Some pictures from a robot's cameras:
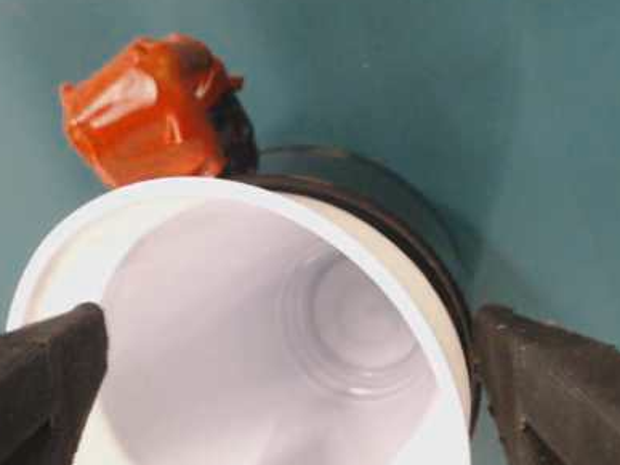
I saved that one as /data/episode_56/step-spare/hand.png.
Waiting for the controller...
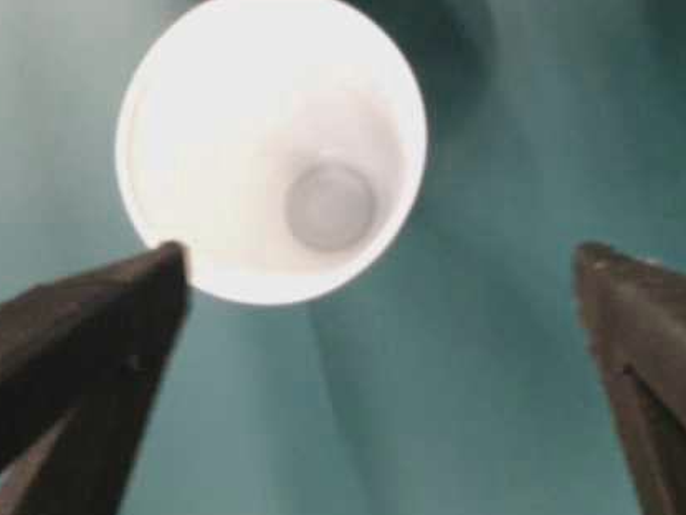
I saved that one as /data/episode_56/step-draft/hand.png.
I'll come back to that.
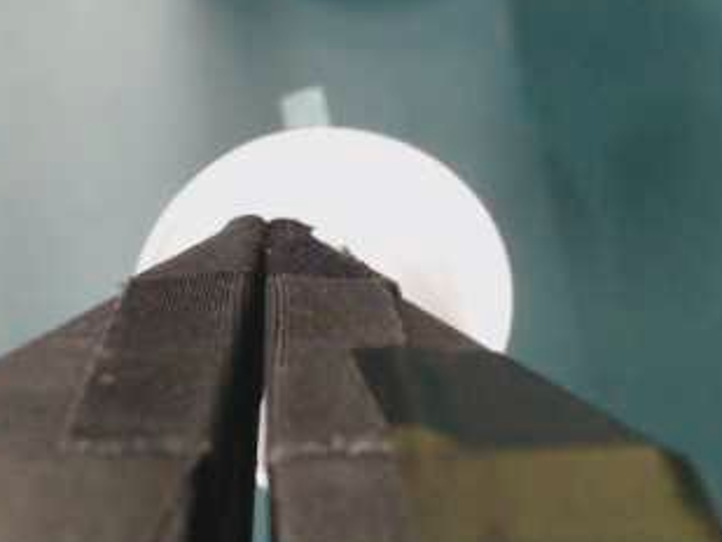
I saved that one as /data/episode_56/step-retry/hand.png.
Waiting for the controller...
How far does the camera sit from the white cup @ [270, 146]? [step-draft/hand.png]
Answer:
0.316 m
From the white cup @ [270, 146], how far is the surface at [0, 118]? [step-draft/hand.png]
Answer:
0.102 m
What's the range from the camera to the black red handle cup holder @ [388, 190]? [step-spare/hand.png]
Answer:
0.230 m
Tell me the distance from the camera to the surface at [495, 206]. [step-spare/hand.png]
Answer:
0.233 m
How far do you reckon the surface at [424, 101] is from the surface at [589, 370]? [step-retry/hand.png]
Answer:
0.091 m
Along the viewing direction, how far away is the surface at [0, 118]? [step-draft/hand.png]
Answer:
0.356 m
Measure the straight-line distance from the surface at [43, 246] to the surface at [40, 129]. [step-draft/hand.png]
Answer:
0.040 m
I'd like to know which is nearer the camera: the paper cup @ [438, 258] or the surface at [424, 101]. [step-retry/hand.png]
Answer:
The paper cup @ [438, 258]
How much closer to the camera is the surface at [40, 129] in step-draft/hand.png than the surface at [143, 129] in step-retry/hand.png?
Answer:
0.056 m
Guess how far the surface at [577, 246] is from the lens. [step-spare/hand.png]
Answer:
0.232 m
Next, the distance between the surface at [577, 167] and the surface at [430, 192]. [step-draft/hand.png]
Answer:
0.046 m
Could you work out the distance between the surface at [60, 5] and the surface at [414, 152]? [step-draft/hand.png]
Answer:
0.169 m
